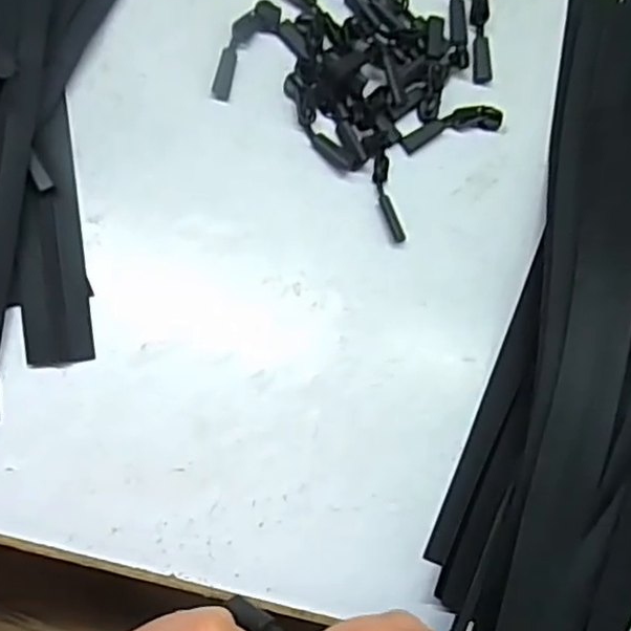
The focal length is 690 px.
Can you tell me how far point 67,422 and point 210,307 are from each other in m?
0.09

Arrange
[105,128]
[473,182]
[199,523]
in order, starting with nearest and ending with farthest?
1. [199,523]
2. [105,128]
3. [473,182]

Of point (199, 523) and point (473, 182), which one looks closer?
point (199, 523)

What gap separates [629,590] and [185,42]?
351 mm

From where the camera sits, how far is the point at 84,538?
0.981 feet

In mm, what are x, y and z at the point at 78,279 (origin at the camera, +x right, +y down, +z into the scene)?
(-112, -16, 326)

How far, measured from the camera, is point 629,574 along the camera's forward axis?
33.9 centimetres

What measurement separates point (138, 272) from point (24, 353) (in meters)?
0.07

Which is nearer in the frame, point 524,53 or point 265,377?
point 265,377

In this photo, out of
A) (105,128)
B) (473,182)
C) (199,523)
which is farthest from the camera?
(473,182)

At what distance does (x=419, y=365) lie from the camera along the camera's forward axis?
36.1 centimetres

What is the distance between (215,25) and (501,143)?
0.524 ft

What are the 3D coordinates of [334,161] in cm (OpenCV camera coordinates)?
(0.8, -7.4, 37.2)

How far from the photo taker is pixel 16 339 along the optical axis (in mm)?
311

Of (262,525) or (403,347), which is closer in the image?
(262,525)

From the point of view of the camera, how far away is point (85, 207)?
337 millimetres

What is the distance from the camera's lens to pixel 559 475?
0.33 m

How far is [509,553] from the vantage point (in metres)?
0.32

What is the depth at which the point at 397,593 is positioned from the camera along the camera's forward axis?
324mm

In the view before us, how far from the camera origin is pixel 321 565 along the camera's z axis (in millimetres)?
321

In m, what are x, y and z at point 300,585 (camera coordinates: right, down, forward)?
(-0.008, 0.130, 0.316)

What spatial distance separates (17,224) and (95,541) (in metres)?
0.15

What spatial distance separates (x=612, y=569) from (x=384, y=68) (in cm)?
27.3
